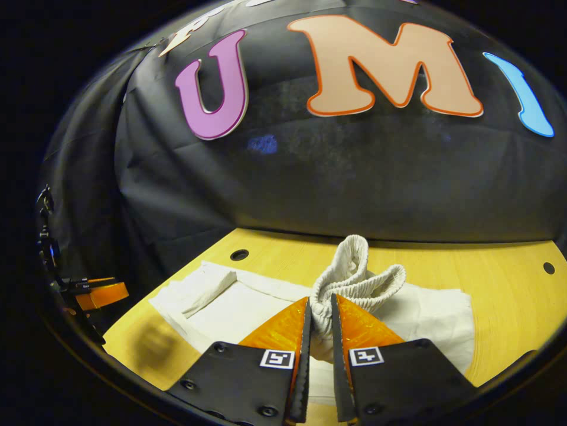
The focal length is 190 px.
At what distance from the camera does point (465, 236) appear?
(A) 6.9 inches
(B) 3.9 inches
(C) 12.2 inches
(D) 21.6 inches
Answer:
(C)
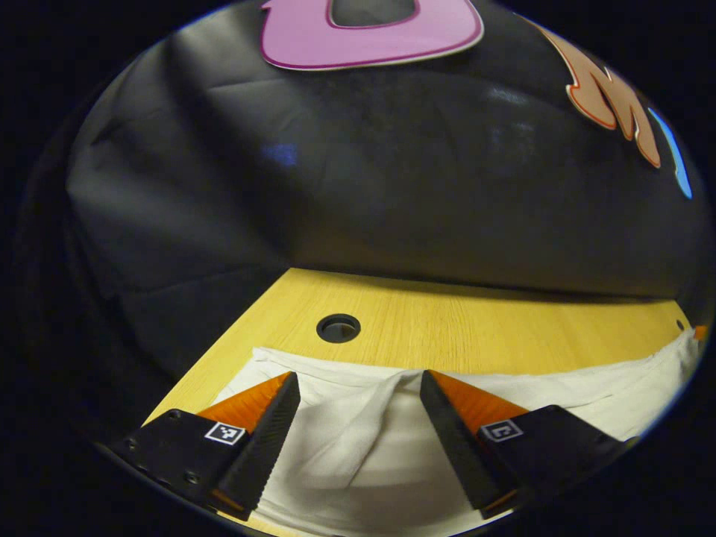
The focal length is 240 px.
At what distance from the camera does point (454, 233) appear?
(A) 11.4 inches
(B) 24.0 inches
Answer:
(A)
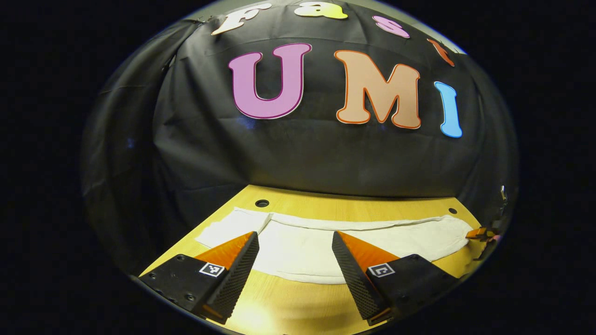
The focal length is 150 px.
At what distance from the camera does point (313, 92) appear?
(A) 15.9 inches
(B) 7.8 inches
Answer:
(A)
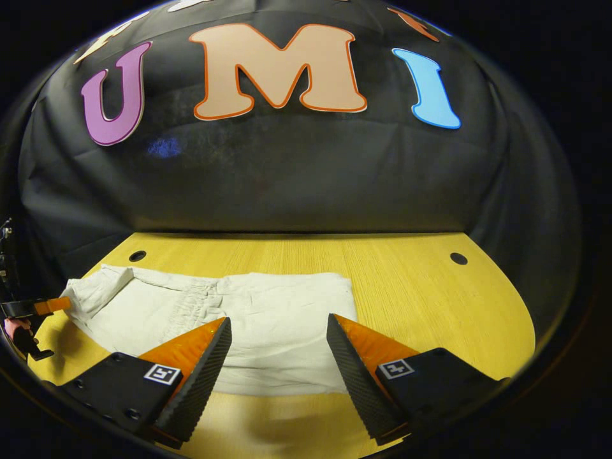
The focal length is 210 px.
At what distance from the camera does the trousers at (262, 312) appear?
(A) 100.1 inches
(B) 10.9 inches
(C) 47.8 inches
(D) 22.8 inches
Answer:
(B)
